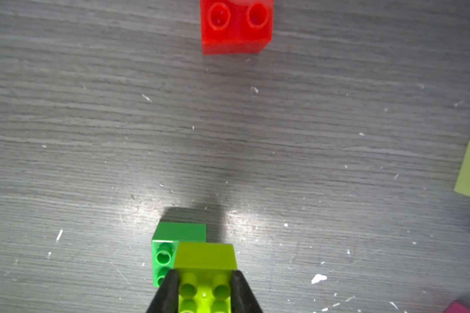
Question: Looking at this frame, should the TCP go left to align with the green brick located at <170, 233>?
1. No 2. Yes
Answer: 2

Question: How far ahead, along the approach direction, is the green brick located at <170, 233> from the gripper fingers?
1. 28 mm 2. 15 mm
Answer: 1

Question: In the image from the wrist camera, what shift lines the gripper up on the yellow-green brick located at <205, 261>?
Answer: Left by 3 mm, up by 5 mm

